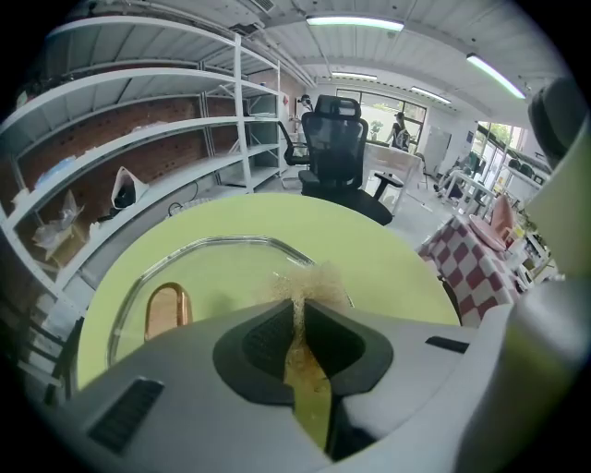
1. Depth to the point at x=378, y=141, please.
Around 144.3 centimeters
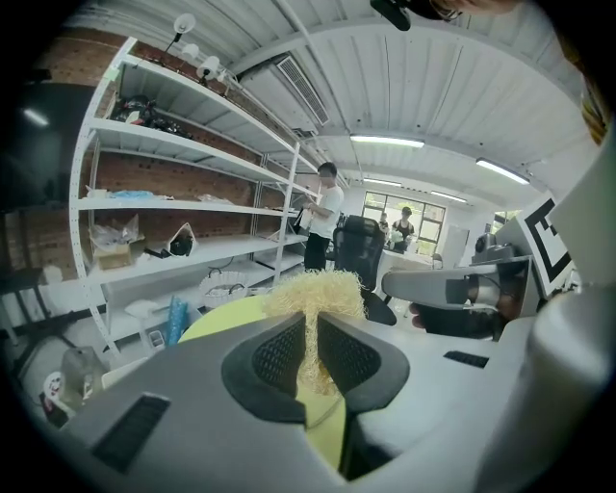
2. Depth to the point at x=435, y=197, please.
Around 449.6 centimeters
